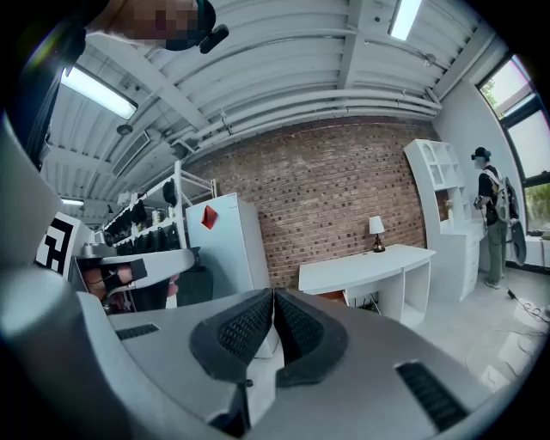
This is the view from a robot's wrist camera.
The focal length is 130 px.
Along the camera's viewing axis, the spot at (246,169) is 1.56 metres out.
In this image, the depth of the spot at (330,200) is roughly 1.40 metres.
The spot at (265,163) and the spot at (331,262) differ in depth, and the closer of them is the spot at (331,262).
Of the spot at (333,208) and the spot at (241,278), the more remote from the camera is the spot at (333,208).
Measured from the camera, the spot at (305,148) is 1.45 metres away.
